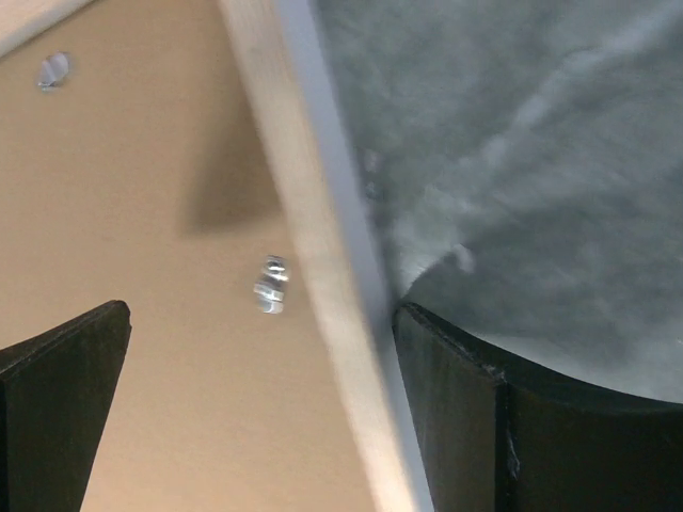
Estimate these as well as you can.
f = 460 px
Question: How far am I from the small metal clip at column 273, row 280, measured at the fingertips (cm)? Leave out the unit.
Answer: 1.8

